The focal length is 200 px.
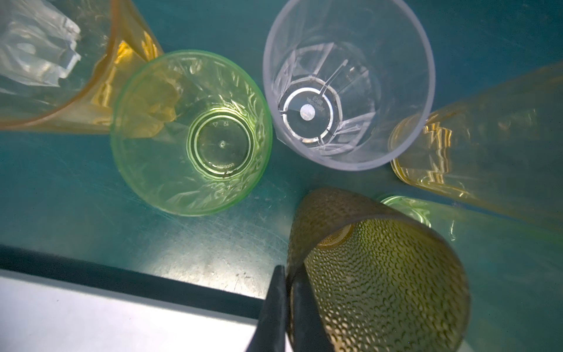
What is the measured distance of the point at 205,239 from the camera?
0.550 feet

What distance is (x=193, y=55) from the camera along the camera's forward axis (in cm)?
9.2

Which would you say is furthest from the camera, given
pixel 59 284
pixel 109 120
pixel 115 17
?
pixel 59 284

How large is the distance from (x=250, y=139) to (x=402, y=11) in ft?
0.40

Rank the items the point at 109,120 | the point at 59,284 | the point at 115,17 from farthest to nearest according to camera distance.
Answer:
1. the point at 59,284
2. the point at 109,120
3. the point at 115,17

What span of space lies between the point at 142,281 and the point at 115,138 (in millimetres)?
131

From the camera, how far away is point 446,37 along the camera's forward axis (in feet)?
0.64

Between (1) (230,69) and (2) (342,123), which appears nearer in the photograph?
(1) (230,69)

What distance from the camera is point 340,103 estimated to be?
0.17m

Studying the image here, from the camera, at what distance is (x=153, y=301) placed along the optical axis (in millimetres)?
159

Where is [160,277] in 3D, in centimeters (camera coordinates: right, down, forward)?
(-10.0, 9.0, 16.3)

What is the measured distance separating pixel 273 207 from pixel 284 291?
9.9 centimetres

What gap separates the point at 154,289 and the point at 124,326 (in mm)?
33

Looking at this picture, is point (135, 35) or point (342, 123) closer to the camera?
point (135, 35)

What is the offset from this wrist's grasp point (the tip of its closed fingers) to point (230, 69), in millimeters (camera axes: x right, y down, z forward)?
(-24, -92, 2)

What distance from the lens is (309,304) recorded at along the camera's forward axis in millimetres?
69

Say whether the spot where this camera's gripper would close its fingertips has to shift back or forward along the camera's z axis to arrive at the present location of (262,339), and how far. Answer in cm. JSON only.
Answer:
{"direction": "back", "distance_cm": 3.8}

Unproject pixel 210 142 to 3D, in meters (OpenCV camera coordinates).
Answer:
(-0.060, -0.015, 0.165)

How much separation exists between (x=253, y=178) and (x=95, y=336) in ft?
0.62

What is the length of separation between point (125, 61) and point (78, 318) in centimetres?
19.3

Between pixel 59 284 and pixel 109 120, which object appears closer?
pixel 109 120

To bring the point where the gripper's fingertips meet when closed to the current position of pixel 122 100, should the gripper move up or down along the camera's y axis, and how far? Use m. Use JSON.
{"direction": "up", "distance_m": 0.076}

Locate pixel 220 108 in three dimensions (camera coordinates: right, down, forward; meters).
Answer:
(-0.050, -0.040, 0.158)

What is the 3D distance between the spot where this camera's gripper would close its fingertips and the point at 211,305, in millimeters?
114

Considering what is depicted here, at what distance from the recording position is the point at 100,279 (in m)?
0.16

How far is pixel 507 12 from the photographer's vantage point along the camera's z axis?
0.20 m

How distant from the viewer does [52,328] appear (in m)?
0.15
